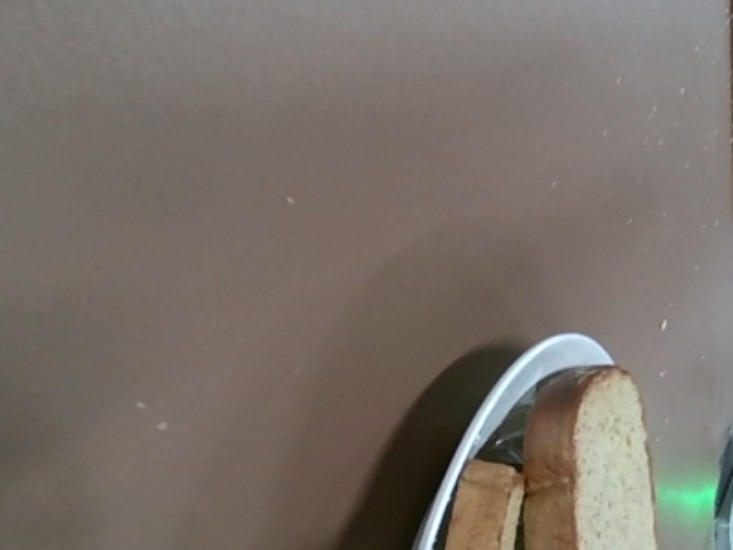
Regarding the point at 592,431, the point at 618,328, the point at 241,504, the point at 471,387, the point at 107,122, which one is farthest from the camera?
the point at 618,328

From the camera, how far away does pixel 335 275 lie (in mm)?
207

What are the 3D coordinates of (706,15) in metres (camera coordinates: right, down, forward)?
(0.274, -0.209, 0.562)

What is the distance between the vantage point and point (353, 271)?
21.4 cm

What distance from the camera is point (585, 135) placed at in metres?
0.36

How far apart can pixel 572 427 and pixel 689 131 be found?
0.39 metres

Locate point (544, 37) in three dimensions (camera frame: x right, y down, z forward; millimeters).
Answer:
(79, -104, 316)

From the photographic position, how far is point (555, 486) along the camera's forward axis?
0.23m

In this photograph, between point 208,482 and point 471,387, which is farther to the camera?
point 471,387

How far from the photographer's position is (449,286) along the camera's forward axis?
0.841ft

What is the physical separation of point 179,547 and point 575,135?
0.27 m

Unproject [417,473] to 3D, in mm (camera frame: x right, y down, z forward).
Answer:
(18, 69, 242)

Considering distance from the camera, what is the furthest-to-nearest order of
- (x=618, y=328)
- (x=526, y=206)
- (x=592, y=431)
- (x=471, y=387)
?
(x=618, y=328) → (x=526, y=206) → (x=471, y=387) → (x=592, y=431)

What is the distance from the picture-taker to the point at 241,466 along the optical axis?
0.589 feet

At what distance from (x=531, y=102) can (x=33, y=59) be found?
216 mm

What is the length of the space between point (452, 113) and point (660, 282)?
288 millimetres

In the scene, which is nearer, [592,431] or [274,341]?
[274,341]

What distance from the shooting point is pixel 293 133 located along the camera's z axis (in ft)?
0.64

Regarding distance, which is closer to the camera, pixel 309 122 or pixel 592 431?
pixel 309 122

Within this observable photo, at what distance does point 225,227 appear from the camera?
0.576 feet

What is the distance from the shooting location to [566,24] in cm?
33.7

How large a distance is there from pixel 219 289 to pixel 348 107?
7.0cm

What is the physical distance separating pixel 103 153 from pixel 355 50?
89 mm
